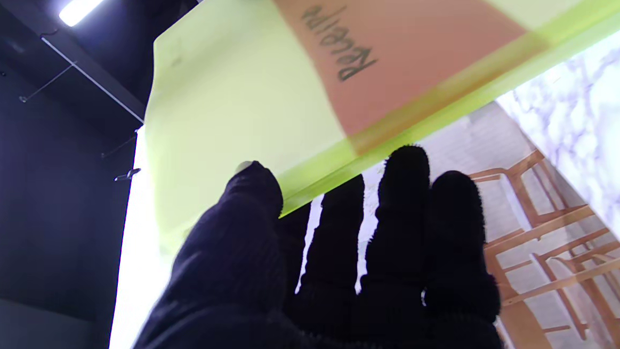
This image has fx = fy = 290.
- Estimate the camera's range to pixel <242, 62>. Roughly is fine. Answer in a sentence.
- The estimated depth of pixel <242, 62> from the camera is 19 centimeters.
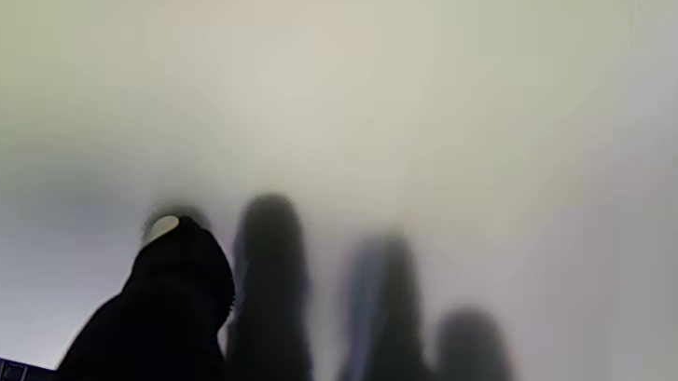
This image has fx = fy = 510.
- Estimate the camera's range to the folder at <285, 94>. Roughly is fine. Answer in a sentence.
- The estimated depth of the folder at <285, 94> from the camera is 12 centimeters.
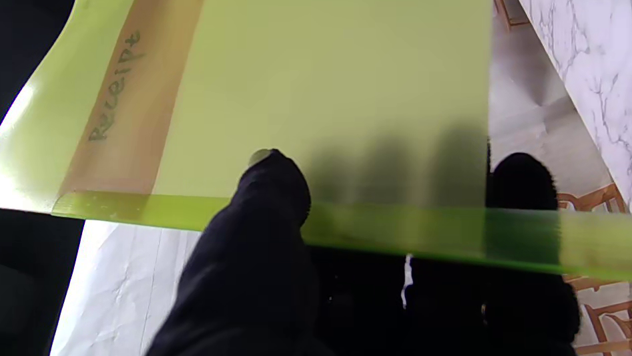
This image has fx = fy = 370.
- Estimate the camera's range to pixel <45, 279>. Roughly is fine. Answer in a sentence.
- The estimated depth of pixel <45, 279> from the camera is 253 centimeters.
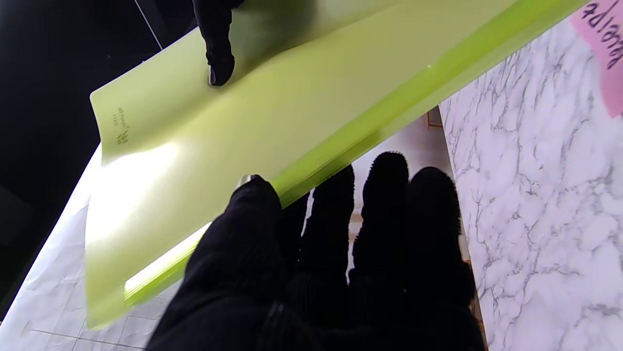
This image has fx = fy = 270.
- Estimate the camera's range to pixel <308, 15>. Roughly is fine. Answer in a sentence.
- The estimated depth of pixel <308, 15> from the camera is 22 centimeters.
